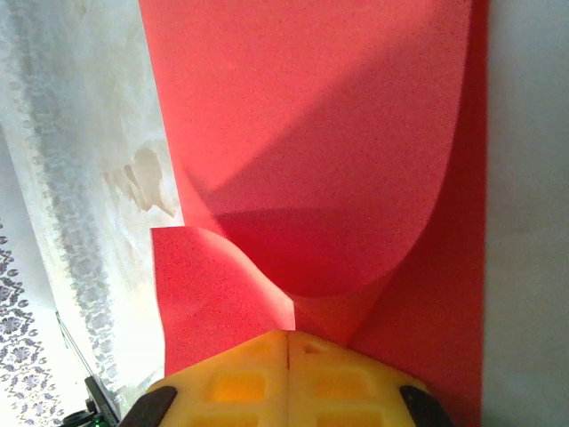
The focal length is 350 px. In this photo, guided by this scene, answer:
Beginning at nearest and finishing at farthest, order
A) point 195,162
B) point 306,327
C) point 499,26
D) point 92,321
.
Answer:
point 499,26, point 306,327, point 195,162, point 92,321

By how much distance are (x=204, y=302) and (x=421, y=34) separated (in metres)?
0.096

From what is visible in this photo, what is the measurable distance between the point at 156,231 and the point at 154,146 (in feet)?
0.108

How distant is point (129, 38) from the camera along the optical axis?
12.0 cm

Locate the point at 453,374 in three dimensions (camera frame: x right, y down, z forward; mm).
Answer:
(29, 27, 60)

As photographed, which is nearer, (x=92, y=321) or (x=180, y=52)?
(x=180, y=52)

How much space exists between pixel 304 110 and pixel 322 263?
0.032m

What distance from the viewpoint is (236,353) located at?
77 mm

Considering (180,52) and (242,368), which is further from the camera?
(180,52)

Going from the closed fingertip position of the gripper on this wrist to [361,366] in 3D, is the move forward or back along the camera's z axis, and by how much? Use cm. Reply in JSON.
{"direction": "back", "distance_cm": 2.2}

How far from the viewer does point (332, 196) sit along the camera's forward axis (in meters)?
0.070

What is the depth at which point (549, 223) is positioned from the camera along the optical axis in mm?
45

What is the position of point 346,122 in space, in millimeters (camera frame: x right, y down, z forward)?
(11, -17, 63)

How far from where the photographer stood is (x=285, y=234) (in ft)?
0.273

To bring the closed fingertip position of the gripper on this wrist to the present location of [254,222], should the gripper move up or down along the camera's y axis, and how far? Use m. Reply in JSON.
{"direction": "up", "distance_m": 0.034}

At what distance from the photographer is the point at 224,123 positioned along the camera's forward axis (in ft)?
0.299

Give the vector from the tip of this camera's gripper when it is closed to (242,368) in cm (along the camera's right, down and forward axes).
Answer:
(-0.9, -0.5, -2.2)

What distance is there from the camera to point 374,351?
73 millimetres

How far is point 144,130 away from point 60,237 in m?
0.300

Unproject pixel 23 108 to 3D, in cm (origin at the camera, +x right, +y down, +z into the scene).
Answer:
(-24.4, -10.1, 32.3)

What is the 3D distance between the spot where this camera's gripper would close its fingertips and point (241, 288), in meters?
0.021

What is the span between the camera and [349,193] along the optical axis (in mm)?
67

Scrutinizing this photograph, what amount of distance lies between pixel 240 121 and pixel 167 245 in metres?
0.053

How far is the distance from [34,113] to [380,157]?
1.079 feet

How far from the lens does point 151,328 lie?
0.641 ft

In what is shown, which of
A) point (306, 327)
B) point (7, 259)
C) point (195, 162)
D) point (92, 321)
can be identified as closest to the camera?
point (306, 327)

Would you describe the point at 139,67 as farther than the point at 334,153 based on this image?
Yes
